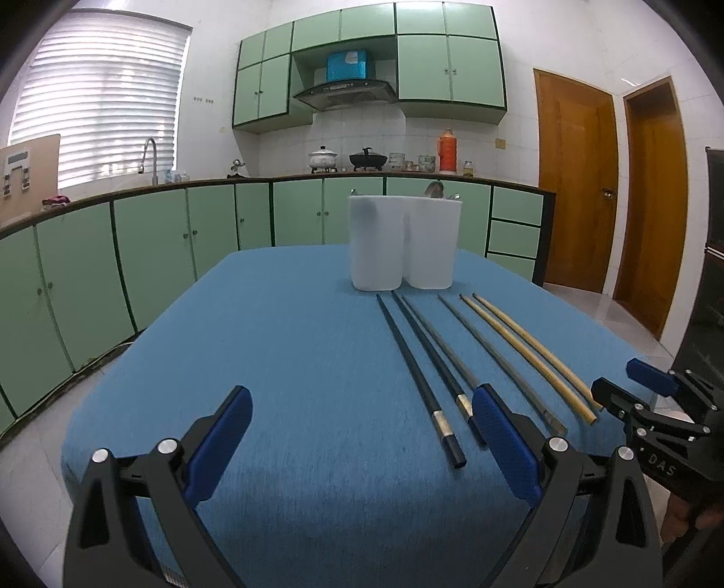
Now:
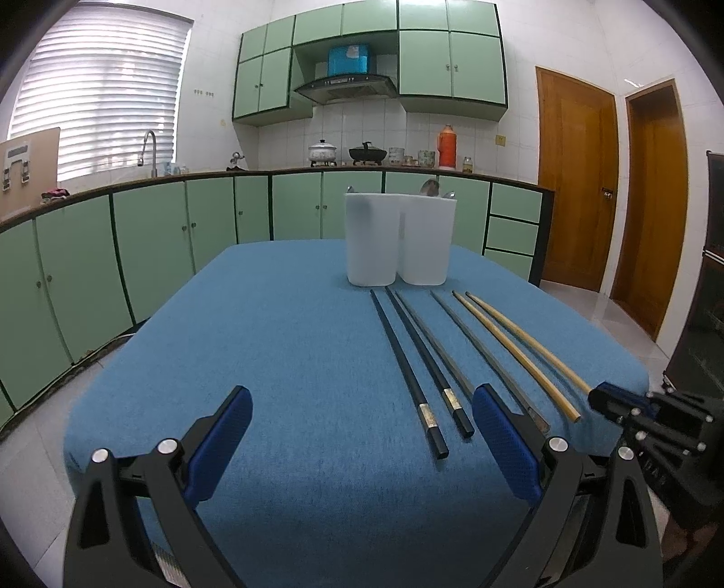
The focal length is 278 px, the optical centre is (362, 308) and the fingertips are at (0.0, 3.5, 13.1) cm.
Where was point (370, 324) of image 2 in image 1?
[378, 330]
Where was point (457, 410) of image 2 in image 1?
[472, 417]
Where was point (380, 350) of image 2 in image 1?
[389, 355]
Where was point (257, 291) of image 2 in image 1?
[261, 297]
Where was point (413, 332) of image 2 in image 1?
[423, 336]
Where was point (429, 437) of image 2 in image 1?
[445, 446]
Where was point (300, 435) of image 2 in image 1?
[308, 447]
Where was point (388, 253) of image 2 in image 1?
[393, 257]
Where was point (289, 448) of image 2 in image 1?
[297, 460]
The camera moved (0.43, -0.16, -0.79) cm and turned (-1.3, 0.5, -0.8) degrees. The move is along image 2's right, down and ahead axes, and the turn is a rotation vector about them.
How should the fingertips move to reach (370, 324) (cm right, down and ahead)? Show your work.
Match in image 1: (378, 330)
Lens distortion: small
Without the rotation = (378, 330) rotated by (1.3, -0.5, 0.8) degrees = (375, 324)
Shift in x = 375 - 370 = 5 px, too small to triangulate
Depth ~ 27.2 cm
Right of the camera = (x - centre x) * depth / focal length = (370 - 362) * 27.2 / 278 = 0.8 cm
Down from the camera = (y - centre y) * depth / focal length = (324 - 308) * 27.2 / 278 = 1.6 cm
From the fingertips = (right, down, depth) - fingertips = (0.8, 1.6, 27.2) - (0.0, 3.5, 13.1) = (0.8, -1.9, 14.1) cm
Between the fingers? no
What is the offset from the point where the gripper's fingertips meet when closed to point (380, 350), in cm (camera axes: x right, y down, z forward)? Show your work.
Match in image 1: (389, 355)
Lens distortion: small
Without the rotation = (389, 355) rotated by (1.3, -0.5, 0.8) degrees = (386, 349)
Shift in x = 386 - 380 = 6 px, too small to triangulate
Depth ~ 23.2 cm
Right of the camera = (x - centre x) * depth / focal length = (380 - 362) * 23.2 / 278 = 1.5 cm
Down from the camera = (y - centre y) * depth / focal length = (350 - 308) * 23.2 / 278 = 3.5 cm
From the fingertips = (right, down, depth) - fingertips = (1.5, 3.5, 23.2) - (0.0, 3.5, 13.1) = (1.5, 0.0, 10.1) cm
Between the fingers? no
